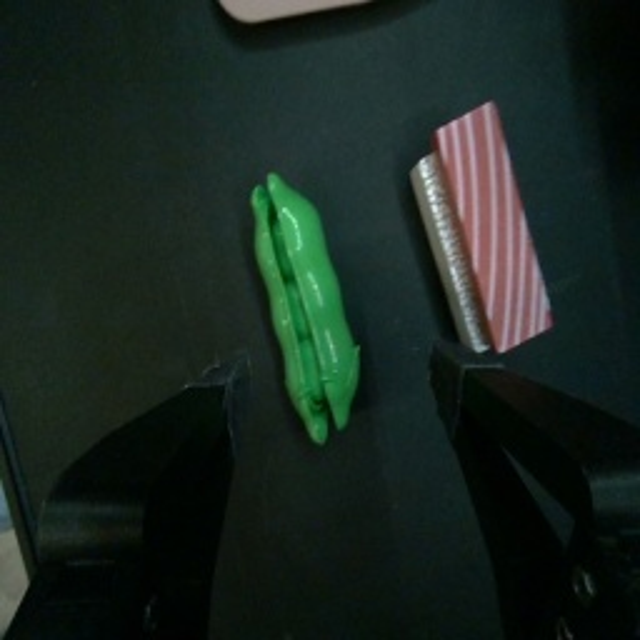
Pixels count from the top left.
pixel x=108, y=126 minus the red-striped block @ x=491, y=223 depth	4 cm
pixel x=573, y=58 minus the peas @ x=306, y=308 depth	3 cm
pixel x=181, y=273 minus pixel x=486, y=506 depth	10 cm
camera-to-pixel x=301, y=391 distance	18 cm
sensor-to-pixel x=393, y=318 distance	21 cm
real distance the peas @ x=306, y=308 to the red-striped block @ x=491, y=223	9 cm
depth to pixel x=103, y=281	21 cm
